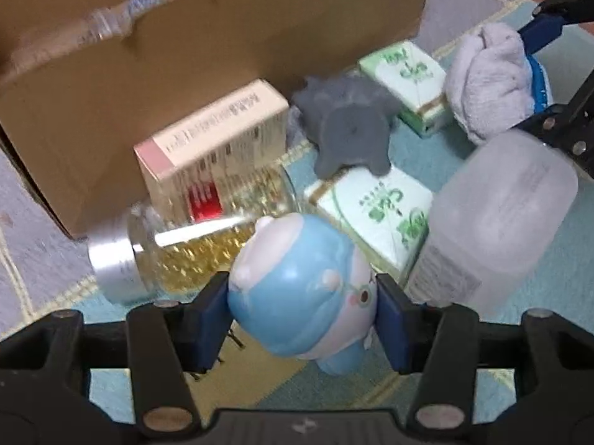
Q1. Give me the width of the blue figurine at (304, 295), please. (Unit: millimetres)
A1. It's about 43 millimetres across.

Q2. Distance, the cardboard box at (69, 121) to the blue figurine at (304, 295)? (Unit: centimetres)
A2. roughly 12.8 centimetres

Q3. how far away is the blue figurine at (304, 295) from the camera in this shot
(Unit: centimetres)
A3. Its depth is about 11.7 centimetres.

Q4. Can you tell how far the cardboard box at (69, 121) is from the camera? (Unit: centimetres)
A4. It's about 17.8 centimetres away.

